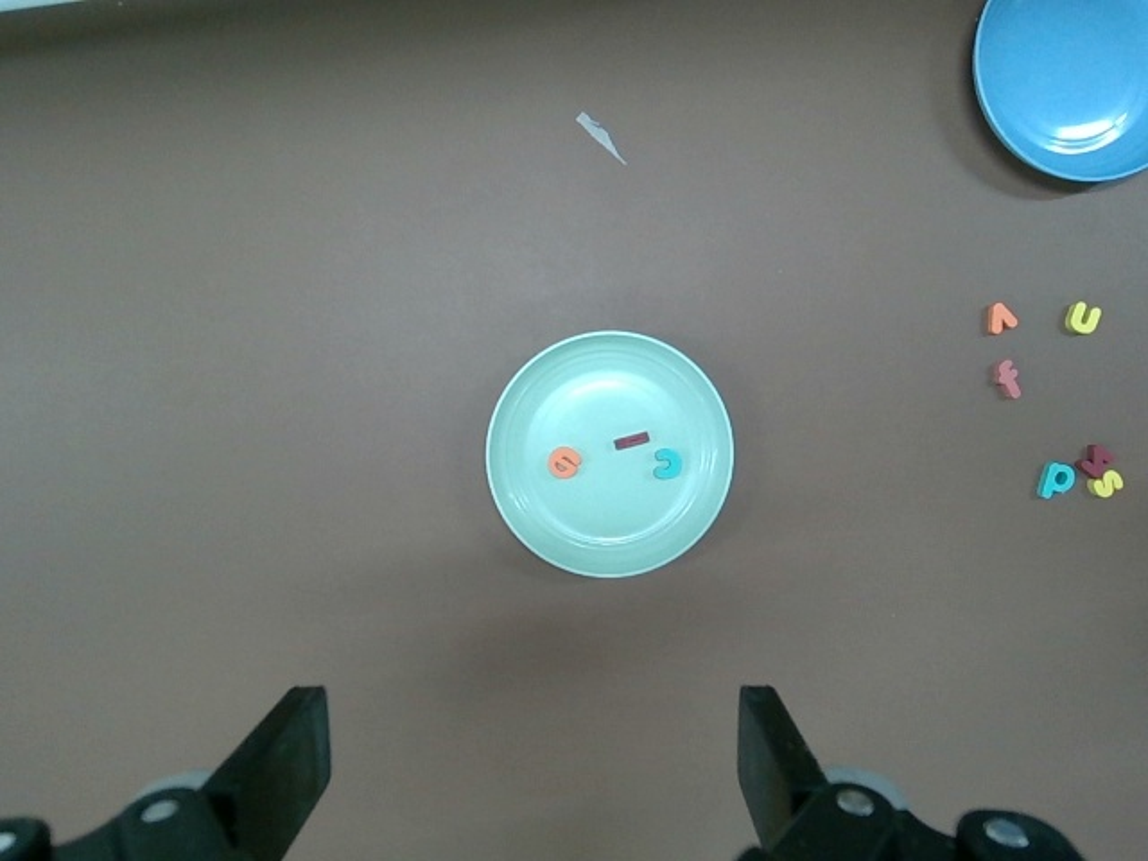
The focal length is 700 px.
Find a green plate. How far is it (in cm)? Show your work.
Location: (619, 512)
Opposite edges: (487, 454), (732, 454)
Size in pixels = 732 - 487 = 245 px
Real size ≈ 19.7 cm
Distance from the camera = focal length · real size / size in pixels = 700 · 19.7 / 245 = 56.3 cm
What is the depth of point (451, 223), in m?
0.563
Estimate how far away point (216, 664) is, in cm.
57.9
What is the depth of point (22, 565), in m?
0.567
